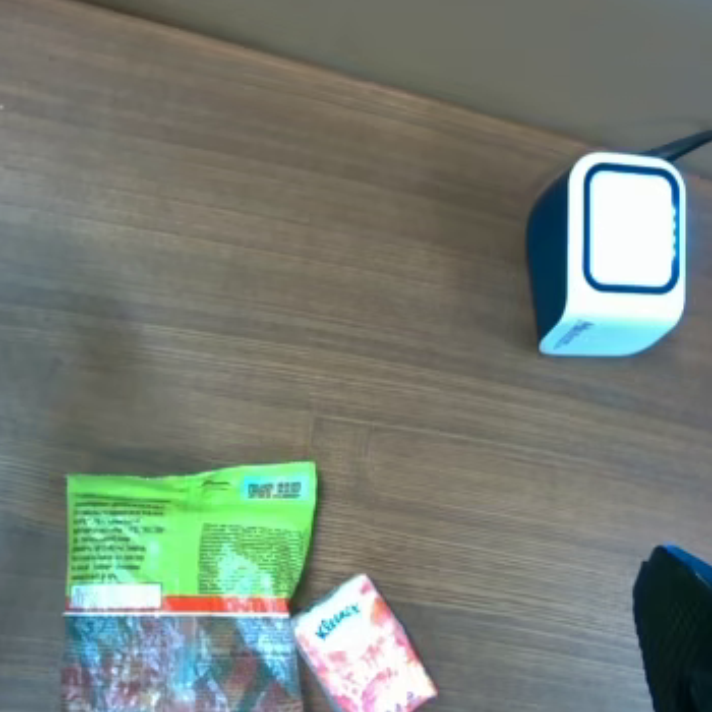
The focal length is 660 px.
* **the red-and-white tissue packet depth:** 36 cm.
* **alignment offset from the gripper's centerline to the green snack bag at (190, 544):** 6 cm to the left, 18 cm down.
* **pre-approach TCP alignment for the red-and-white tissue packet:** 3 cm to the right, 22 cm down.
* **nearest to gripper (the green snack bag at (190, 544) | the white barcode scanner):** The green snack bag.
